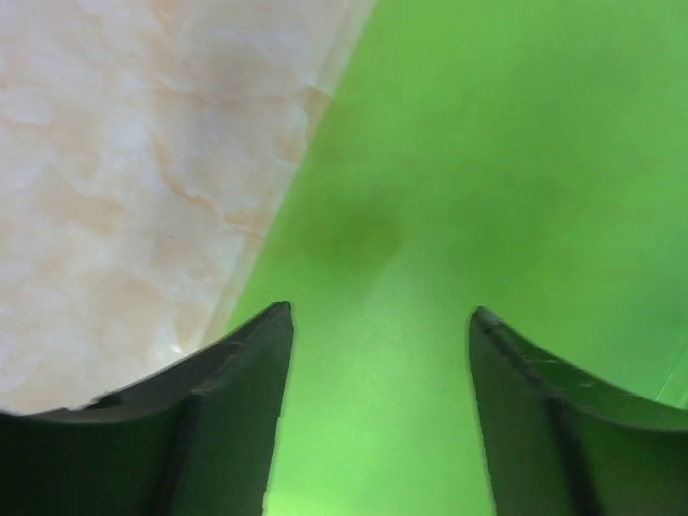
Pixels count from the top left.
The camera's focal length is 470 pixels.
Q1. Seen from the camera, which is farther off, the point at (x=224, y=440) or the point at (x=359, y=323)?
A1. The point at (x=359, y=323).

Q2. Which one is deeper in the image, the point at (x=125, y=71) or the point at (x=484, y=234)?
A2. The point at (x=484, y=234).

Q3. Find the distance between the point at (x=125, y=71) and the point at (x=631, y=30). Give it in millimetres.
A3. 210 mm.

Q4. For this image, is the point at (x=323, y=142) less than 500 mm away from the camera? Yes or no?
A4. Yes.

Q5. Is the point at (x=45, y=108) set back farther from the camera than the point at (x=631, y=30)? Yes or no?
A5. No.

